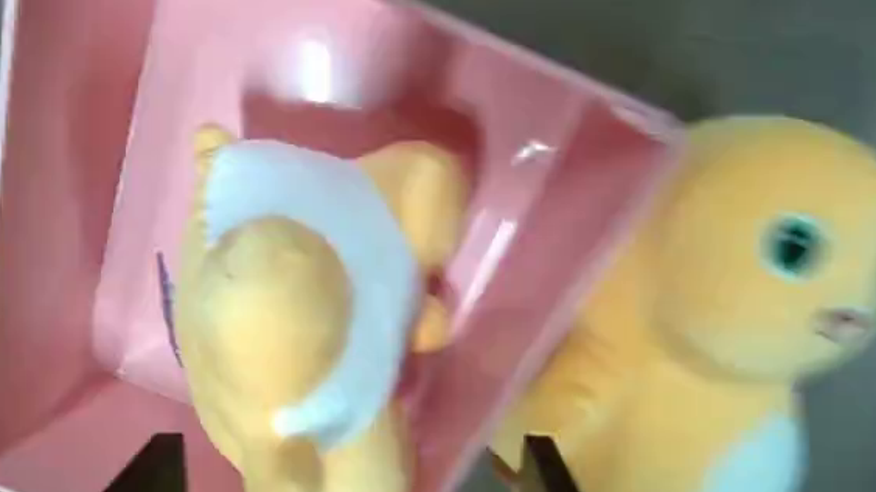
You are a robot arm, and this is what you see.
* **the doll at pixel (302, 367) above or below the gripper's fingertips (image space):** above
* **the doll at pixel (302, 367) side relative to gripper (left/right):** left
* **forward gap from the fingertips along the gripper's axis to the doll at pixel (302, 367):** 0.075m
